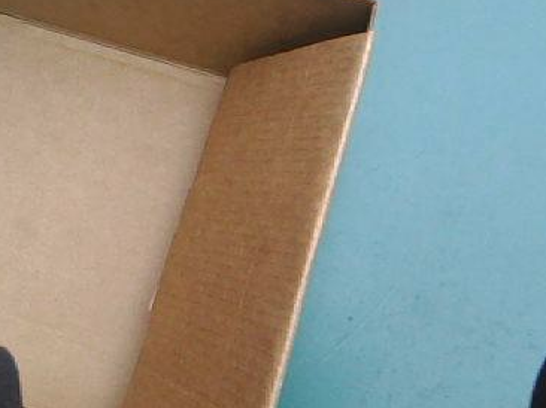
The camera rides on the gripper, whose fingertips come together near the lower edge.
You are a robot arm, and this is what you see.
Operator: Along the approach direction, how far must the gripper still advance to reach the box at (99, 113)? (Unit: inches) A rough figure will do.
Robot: 10 in
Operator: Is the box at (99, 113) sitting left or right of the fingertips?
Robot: Left
